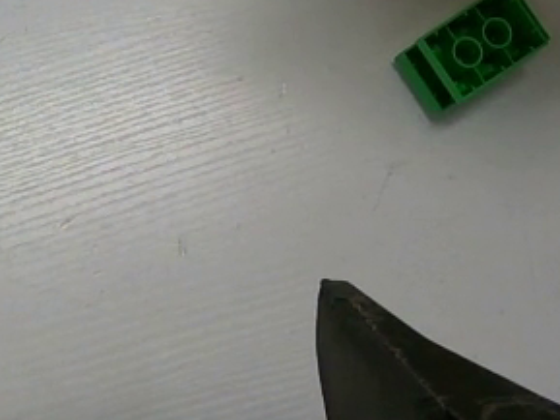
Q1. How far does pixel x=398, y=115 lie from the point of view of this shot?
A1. ~35.0 cm

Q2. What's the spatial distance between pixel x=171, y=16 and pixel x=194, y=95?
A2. ~3.7 cm

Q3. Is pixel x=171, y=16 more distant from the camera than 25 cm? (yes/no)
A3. yes

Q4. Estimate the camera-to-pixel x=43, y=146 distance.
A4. ~31.1 cm

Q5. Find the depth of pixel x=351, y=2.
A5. ~35.1 cm

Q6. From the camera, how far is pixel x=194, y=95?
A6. ~32.9 cm

